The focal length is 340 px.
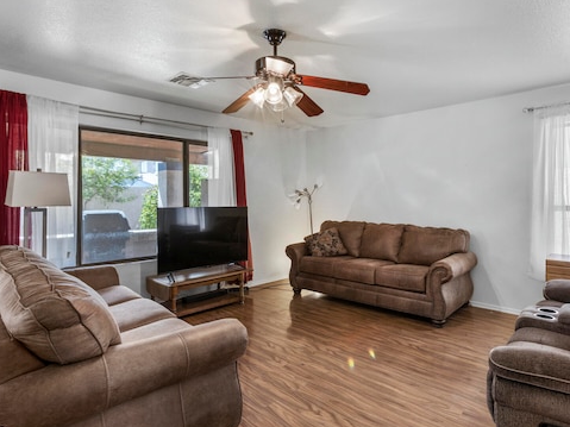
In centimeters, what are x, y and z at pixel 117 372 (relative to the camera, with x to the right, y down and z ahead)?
(-68, 65, 147)

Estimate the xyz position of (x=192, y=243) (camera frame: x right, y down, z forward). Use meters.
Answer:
(-1.06, 0.34, 4.07)

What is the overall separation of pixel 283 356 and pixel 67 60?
3.07 meters

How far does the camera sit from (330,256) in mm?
4684

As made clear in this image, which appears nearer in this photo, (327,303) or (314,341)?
(314,341)

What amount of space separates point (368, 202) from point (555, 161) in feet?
7.70

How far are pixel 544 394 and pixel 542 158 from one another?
3.02m

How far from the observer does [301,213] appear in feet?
19.3

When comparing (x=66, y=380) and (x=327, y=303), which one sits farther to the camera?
(x=327, y=303)

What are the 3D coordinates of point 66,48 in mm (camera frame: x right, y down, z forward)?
(-1683, -1282, 2716)

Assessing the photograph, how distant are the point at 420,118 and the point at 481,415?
357 cm

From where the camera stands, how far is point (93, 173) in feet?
12.6

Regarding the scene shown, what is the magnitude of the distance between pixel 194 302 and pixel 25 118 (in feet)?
8.29

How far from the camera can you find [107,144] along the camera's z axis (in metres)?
3.92

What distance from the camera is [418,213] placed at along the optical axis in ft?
15.1

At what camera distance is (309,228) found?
5970 mm

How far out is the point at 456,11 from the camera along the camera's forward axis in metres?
2.07

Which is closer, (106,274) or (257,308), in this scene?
(106,274)

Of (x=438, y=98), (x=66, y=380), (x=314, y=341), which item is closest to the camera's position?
(x=66, y=380)

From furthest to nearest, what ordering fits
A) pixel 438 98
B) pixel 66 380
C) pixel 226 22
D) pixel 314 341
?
pixel 438 98
pixel 314 341
pixel 226 22
pixel 66 380

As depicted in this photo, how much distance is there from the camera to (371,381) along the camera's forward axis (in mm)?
2473

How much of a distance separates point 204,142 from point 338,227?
2.24 metres

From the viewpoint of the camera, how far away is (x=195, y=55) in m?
2.81
